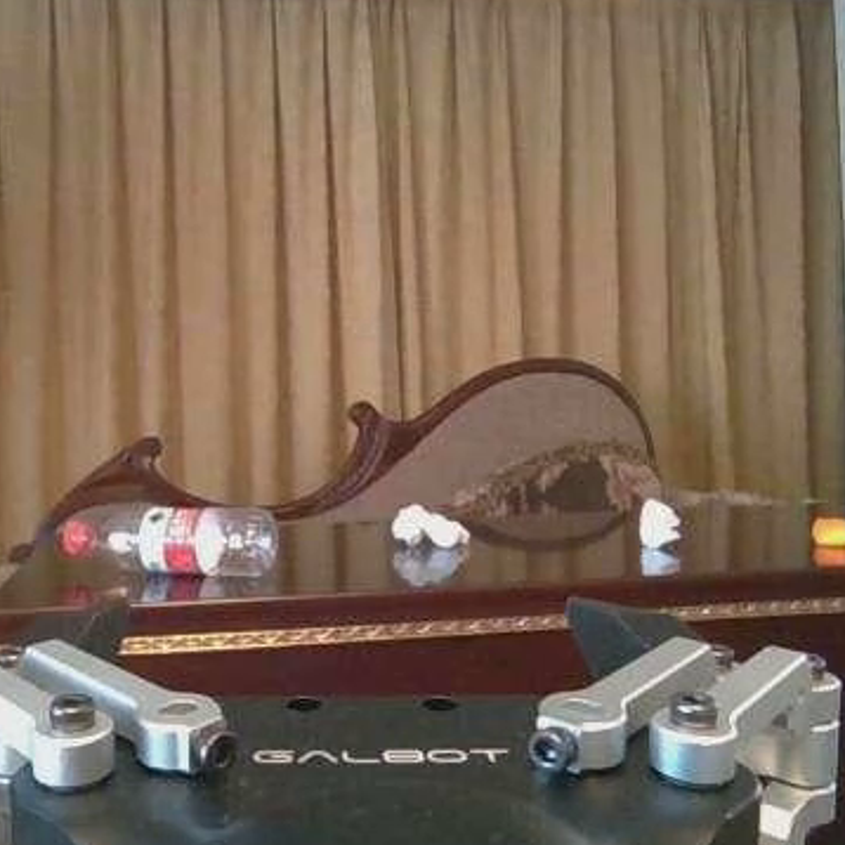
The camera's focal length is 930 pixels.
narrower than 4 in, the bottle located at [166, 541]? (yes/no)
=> yes
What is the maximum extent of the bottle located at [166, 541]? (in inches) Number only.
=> 8.3
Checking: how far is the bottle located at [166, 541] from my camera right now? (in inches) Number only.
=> 33.9
